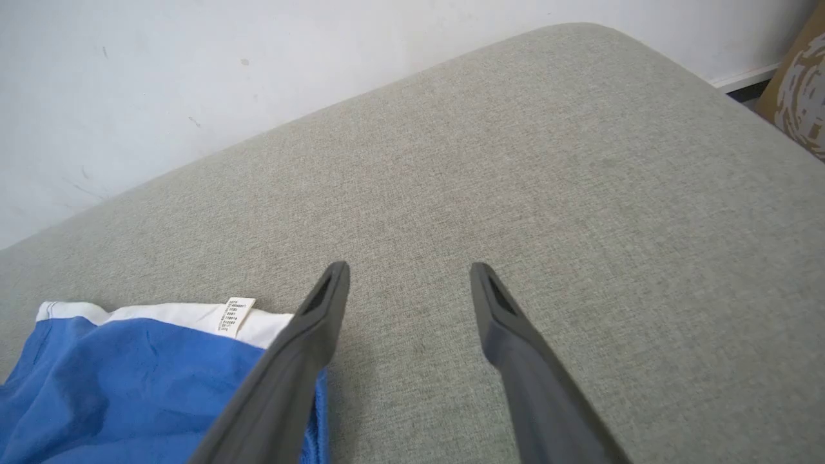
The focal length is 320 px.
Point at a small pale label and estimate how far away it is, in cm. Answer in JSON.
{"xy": [239, 305], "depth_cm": 20.8}
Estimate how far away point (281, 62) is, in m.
0.438
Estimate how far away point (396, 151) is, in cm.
27.7
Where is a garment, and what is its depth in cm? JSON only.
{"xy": [127, 376], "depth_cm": 19.7}
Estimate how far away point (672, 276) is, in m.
0.169
